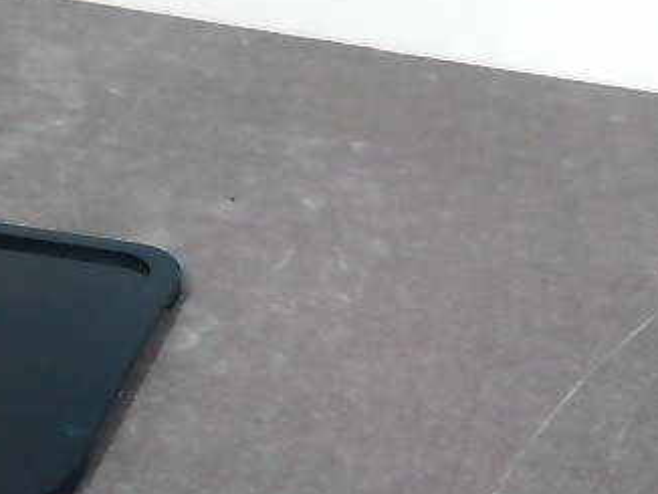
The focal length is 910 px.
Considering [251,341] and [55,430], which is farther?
[251,341]

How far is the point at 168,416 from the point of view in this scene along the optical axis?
1.027ft

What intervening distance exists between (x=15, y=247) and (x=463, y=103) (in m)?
0.34

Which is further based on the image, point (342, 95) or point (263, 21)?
point (263, 21)

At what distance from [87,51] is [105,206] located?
22.0cm

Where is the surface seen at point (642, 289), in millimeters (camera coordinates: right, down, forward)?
(151, 20, 430)

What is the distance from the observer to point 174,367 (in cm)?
33.8

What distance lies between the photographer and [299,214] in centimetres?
45.8

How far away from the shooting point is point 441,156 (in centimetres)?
54.5

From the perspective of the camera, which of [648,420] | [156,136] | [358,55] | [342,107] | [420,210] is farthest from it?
[358,55]

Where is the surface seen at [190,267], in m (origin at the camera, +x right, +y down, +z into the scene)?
(-0.060, 0.009, 0.402)

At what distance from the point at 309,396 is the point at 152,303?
7.7cm

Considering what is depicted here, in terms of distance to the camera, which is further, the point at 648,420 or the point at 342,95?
the point at 342,95

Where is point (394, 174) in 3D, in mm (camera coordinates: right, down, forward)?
(37, -41, 516)

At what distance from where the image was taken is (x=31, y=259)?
388 mm

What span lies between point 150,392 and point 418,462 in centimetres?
9.8

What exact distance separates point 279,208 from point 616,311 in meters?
0.17

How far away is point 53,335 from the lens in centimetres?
34.3

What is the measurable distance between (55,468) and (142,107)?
0.32 m

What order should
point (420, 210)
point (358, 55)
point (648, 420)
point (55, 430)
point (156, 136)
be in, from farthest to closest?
point (358, 55), point (156, 136), point (420, 210), point (648, 420), point (55, 430)

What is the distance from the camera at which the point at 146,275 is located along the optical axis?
38.5 centimetres

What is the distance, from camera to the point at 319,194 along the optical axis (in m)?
0.48

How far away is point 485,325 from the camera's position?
0.39 metres
